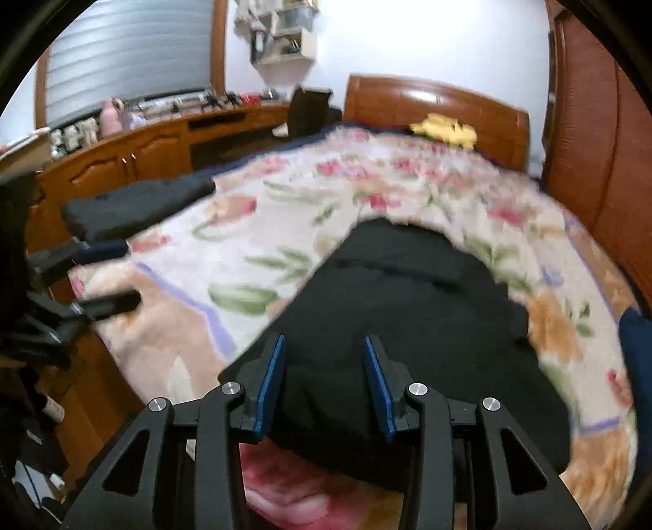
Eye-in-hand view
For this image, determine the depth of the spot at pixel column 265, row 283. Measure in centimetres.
30.1cm
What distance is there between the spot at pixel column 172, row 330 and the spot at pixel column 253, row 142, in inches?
65.2in
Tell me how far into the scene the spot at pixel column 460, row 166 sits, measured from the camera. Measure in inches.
40.3in
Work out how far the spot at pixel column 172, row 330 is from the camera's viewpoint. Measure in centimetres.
22.8cm
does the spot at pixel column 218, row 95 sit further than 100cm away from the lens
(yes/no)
yes
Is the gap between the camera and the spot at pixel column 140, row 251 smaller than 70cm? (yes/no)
yes
